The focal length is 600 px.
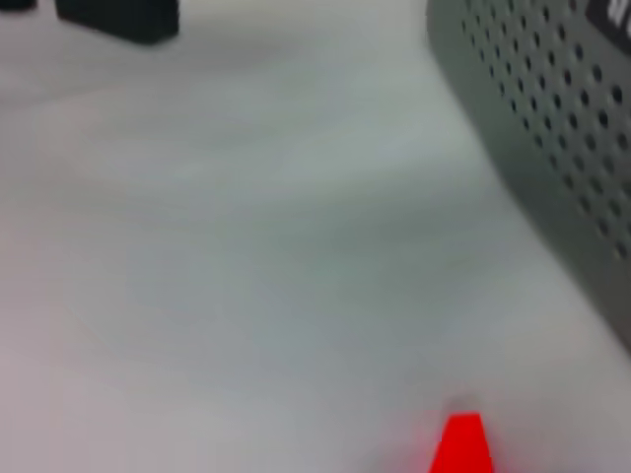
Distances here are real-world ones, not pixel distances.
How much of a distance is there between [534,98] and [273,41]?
15.9 cm

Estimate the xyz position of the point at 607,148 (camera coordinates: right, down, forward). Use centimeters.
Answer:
(9.0, -2.8, 18.9)

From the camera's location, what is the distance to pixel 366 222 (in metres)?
0.258

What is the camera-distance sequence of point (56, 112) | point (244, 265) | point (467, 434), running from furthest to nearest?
point (56, 112) → point (244, 265) → point (467, 434)

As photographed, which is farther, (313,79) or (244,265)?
(313,79)

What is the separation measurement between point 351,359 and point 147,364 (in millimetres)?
76

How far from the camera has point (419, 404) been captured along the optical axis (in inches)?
8.40

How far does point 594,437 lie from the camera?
0.675 ft

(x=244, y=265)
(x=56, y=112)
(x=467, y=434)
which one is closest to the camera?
(x=467, y=434)

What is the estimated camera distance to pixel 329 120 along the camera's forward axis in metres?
0.292

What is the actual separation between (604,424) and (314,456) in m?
0.101

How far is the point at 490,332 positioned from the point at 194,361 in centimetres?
11.2

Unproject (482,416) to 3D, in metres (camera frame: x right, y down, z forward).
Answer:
(0.056, 0.062, 0.211)

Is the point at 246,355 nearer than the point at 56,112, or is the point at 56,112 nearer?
the point at 246,355

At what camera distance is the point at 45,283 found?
0.245 meters

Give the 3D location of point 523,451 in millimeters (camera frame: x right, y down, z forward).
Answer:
(68, 72, 204)

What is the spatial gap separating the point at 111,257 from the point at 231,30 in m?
0.152

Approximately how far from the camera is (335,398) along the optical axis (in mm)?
215

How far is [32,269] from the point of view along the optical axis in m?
0.248

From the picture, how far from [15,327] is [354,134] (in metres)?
0.168

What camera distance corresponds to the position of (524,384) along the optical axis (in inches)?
8.53

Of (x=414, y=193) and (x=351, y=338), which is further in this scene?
(x=414, y=193)

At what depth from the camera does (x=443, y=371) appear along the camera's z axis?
0.722 feet
